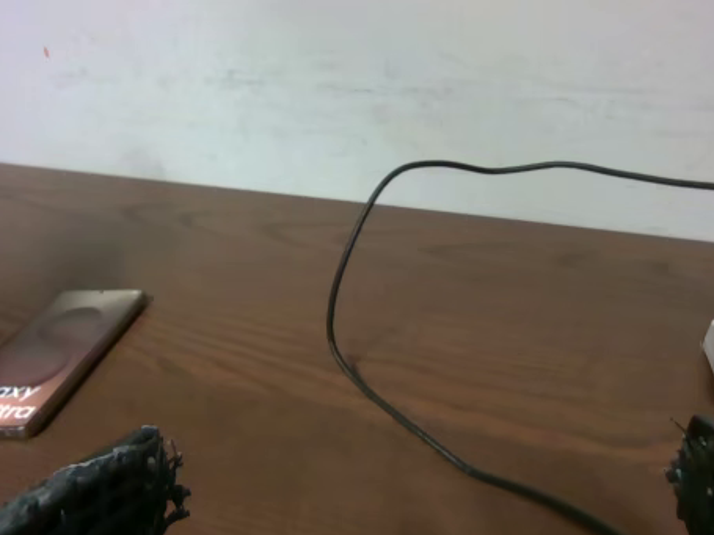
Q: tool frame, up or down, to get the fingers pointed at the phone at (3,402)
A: down
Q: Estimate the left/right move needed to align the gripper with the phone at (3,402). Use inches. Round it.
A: left: 10 in
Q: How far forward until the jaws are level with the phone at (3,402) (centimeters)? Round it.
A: 19 cm
